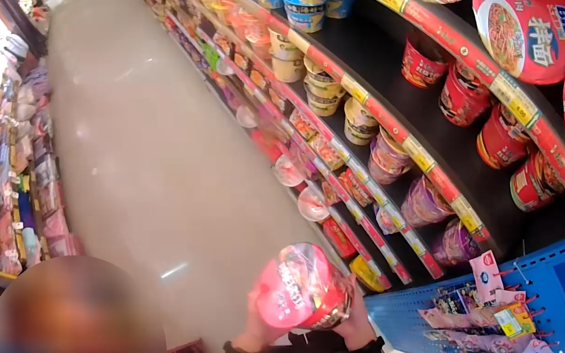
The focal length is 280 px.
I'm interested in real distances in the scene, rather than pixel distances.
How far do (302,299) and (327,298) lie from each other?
0.035 m

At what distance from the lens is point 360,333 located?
0.438 m

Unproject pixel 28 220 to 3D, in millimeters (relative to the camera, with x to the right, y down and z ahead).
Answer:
(-1503, 267, 1157)

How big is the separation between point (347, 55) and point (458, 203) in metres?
0.594

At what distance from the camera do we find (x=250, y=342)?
410 millimetres

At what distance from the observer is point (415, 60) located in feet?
1.886

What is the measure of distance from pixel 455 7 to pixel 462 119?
310 millimetres

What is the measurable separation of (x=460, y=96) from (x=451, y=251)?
365mm

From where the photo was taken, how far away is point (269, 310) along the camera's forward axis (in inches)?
15.16

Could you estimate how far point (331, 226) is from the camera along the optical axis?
134.9 centimetres

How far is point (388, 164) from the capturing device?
717 millimetres

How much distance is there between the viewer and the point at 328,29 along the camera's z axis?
81.3 cm

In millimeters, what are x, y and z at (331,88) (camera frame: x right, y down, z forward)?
(148, -260, 806)

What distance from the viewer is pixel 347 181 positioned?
40.49 inches

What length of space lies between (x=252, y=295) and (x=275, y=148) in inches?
42.00

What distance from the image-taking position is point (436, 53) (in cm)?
55.0

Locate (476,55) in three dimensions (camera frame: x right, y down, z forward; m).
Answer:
(0.295, -0.178, 0.320)
